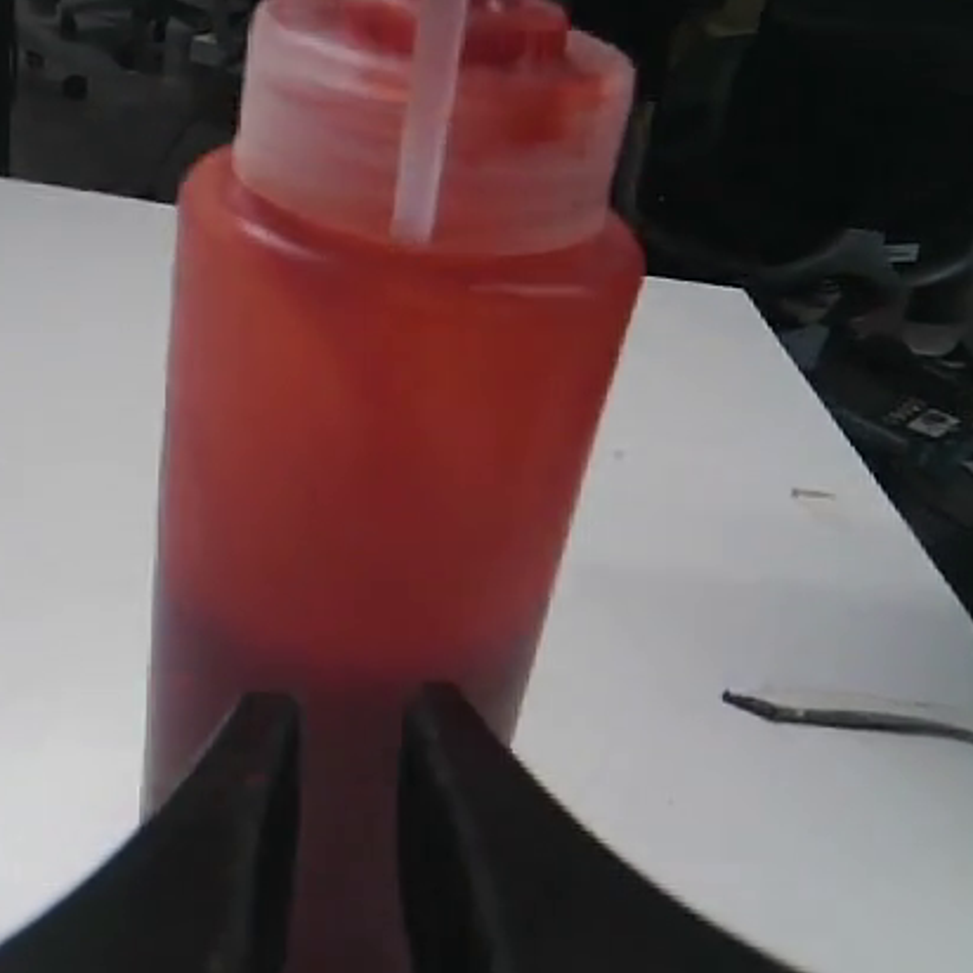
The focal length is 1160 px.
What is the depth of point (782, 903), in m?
0.26
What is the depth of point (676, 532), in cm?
38.4
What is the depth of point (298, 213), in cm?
14.6
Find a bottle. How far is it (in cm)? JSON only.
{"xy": [393, 445], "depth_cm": 15.3}
